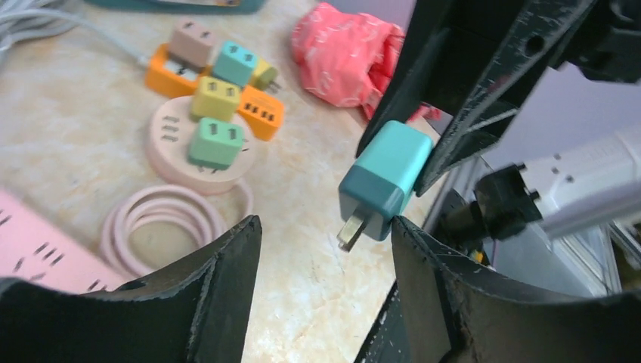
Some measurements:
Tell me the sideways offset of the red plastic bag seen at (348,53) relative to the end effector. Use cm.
Right 3 centimeters
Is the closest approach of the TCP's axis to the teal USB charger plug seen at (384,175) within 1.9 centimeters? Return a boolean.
False
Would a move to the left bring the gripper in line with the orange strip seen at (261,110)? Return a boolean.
True
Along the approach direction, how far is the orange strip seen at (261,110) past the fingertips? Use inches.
10 inches
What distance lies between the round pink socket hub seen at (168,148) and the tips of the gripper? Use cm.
22 centimeters
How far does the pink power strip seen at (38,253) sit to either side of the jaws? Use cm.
Left 19 centimeters
